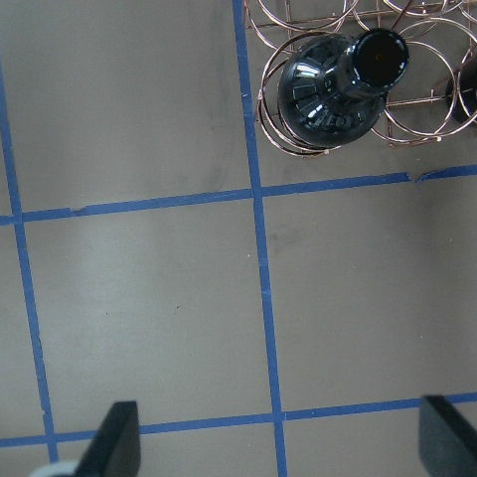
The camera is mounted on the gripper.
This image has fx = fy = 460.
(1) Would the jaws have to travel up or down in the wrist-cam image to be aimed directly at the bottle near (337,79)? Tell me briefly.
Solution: Up, in the camera frame.
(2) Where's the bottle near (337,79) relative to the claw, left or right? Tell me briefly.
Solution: Looks like right.
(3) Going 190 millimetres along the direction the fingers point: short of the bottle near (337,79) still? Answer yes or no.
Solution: no
